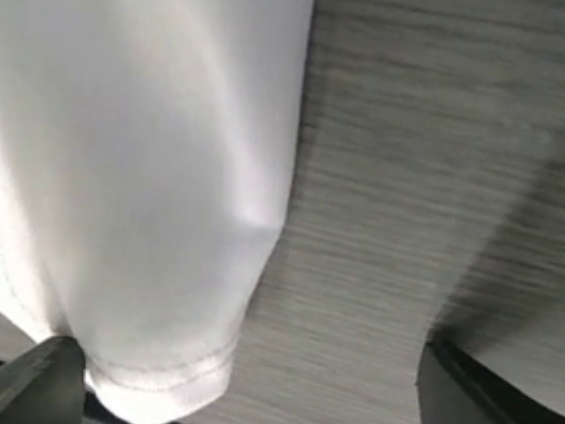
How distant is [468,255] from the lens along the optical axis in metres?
0.12

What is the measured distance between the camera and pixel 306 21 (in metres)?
0.10

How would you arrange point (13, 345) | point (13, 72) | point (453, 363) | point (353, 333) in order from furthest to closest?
point (13, 345) → point (353, 333) → point (453, 363) → point (13, 72)

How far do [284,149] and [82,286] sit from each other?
4.0cm

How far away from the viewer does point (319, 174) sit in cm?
12.3

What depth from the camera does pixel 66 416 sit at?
0.439 ft

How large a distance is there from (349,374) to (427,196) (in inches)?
2.36

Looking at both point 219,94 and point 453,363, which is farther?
point 453,363

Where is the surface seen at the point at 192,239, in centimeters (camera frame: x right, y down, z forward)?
(-1.4, 0.4, 12.2)

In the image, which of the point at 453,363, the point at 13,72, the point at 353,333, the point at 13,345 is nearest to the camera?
the point at 13,72

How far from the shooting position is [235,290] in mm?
132

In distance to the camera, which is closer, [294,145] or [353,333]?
[294,145]

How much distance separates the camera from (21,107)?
0.10 metres

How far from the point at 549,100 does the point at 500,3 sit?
0.01 m

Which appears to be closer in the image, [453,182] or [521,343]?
[453,182]

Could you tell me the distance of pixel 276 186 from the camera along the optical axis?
12.0cm

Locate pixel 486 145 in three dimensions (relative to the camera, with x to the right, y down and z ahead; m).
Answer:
(0.027, -0.009, 0.107)

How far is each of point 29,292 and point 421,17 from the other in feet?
0.26

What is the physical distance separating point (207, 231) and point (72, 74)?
3.2 centimetres

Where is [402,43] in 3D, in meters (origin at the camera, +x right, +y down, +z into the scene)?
(0.015, -0.021, 0.100)

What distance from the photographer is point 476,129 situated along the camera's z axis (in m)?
0.11

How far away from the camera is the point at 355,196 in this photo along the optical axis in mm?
124
